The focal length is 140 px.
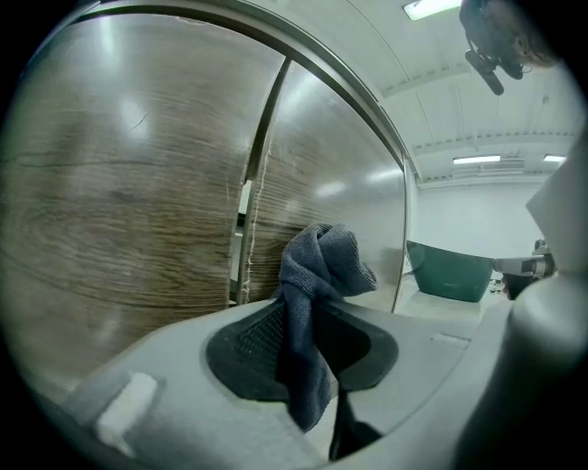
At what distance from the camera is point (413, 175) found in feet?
9.573

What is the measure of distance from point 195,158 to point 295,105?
4.10 inches

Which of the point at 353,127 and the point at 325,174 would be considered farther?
the point at 353,127

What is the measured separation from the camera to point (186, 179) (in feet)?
0.216

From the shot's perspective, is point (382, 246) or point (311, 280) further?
point (382, 246)

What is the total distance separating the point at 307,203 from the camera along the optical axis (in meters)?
0.116

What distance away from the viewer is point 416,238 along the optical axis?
290.4cm

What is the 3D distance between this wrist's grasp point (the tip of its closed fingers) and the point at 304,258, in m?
0.038

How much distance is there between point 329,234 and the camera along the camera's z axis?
10.0cm

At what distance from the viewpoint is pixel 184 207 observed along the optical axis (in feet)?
0.218

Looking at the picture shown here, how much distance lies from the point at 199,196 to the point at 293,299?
88 millimetres

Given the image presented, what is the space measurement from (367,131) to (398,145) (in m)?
0.202

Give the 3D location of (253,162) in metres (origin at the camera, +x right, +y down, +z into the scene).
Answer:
(-0.030, -0.048, 0.089)

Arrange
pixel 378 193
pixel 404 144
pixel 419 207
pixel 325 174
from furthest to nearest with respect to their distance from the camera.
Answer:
pixel 419 207 → pixel 404 144 → pixel 378 193 → pixel 325 174

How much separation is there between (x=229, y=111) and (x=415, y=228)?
415.7cm

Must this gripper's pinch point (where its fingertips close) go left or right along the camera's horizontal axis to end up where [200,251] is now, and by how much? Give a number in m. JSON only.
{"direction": "left", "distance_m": 0.064}

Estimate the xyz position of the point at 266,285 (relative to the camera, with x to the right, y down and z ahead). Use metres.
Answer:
(-0.022, 0.042, 0.100)

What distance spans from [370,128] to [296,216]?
22.9 centimetres

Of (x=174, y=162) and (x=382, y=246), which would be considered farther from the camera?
(x=382, y=246)

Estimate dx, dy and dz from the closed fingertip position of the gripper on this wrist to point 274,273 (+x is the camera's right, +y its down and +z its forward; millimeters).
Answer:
(-26, -18, 3)

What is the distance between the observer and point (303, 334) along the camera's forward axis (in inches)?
3.24

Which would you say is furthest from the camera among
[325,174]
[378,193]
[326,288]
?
[378,193]

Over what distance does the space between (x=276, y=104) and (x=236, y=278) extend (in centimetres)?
14.4

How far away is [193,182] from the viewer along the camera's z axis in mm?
68

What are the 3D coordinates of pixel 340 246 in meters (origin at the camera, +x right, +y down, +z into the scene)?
(0.031, 0.011, 0.095)

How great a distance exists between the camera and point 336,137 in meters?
0.137

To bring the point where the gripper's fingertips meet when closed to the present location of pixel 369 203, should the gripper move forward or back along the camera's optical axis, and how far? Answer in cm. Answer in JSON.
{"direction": "forward", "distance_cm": 7.0}
